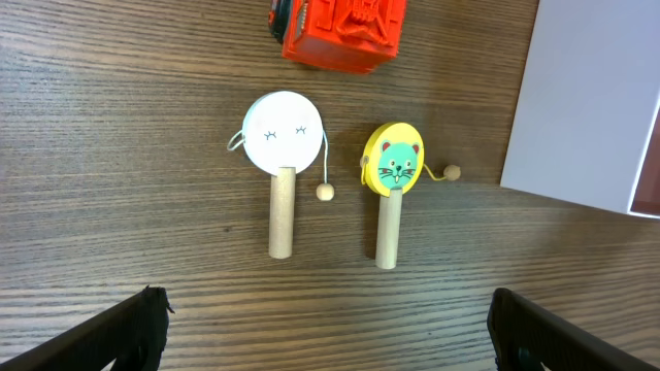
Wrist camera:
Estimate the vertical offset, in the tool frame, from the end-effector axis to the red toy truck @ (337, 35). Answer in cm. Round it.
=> 7cm up
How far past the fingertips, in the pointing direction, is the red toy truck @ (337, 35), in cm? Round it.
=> 9cm
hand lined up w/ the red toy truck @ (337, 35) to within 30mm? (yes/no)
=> no
